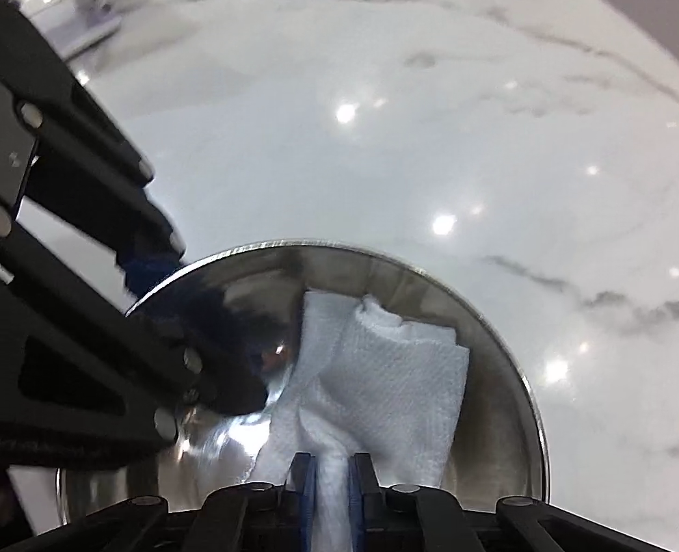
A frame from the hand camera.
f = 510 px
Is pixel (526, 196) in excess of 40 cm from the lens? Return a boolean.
false
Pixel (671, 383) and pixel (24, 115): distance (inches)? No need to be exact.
approx. 11 in
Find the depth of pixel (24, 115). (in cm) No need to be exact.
approx. 10 cm
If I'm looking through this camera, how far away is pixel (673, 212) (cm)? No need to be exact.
approx. 26 cm
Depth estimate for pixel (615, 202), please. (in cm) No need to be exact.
approx. 26 cm
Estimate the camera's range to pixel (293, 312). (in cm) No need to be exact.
approx. 15 cm
